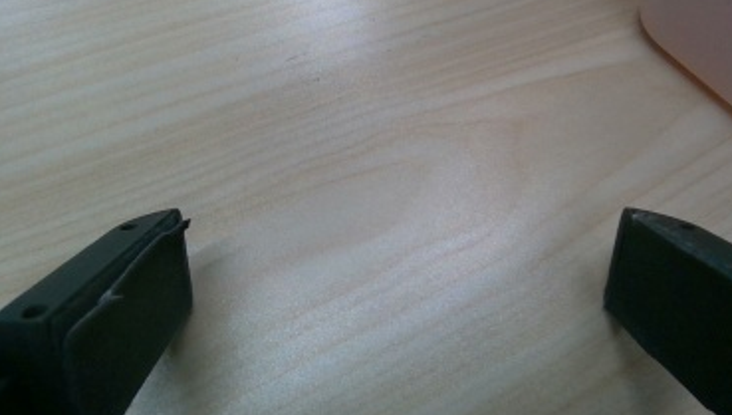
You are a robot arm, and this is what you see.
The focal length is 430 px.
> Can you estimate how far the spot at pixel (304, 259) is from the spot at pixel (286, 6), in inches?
The distance is about 3.4 inches.
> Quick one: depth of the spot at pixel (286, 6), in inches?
About 5.4 inches.
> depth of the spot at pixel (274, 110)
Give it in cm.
Around 12.0 centimeters.
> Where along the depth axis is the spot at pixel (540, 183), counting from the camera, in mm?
Around 113 millimeters.
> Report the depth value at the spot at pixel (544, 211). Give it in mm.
Around 110 millimeters.
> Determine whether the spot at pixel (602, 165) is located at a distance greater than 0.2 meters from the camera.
no
